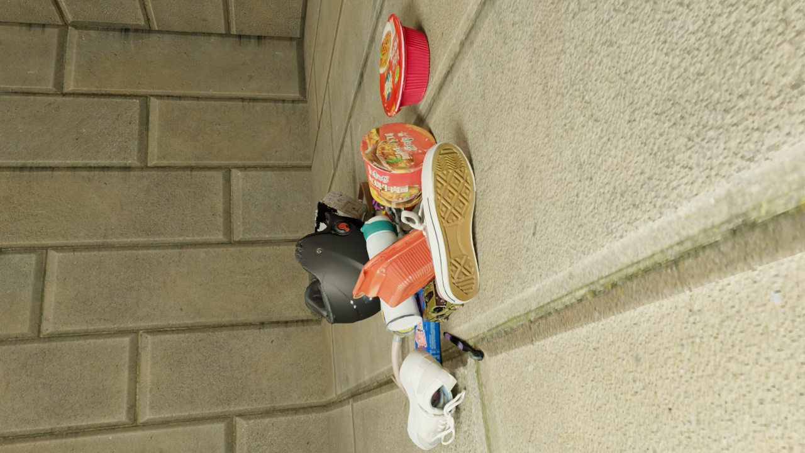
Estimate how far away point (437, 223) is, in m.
0.826
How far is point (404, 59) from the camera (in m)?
1.082
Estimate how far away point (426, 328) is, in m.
1.072
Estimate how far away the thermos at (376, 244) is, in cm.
110.6
